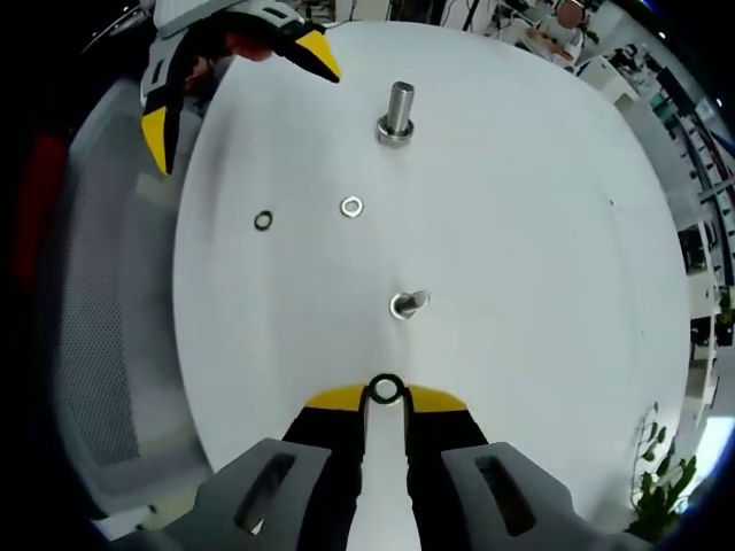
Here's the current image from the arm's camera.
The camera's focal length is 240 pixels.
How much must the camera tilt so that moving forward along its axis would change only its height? 11 deg
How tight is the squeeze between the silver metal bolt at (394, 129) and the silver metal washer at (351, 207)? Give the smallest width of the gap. 0.067 m
